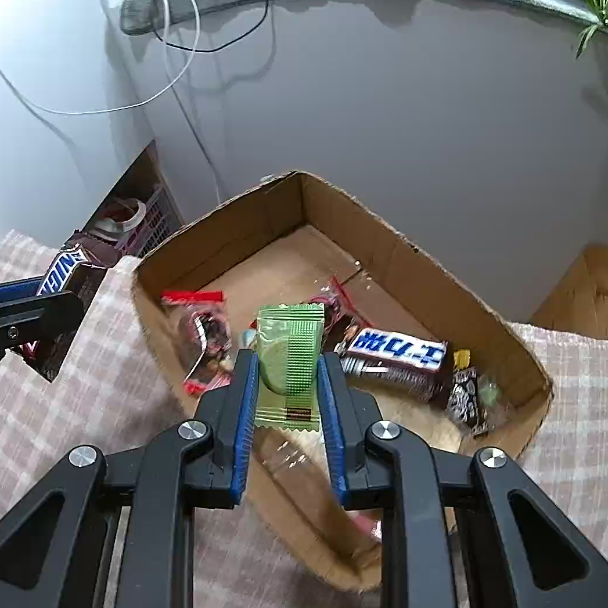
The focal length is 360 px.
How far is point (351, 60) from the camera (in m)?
0.471
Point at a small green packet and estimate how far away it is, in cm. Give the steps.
Position in the image: (288, 333)
Edges: (285, 427), (291, 305)
Size in the image = √((291 - 285)² + (427 - 305)²) = 122 px
Real size ≈ 4.5 cm
Depth = focal length · real size / size in the image = 360 · 4.5 / 122 = 13.3 cm
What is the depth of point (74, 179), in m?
0.539
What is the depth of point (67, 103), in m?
0.474
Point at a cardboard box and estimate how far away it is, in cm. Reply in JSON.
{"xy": [269, 246], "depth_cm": 32.2}
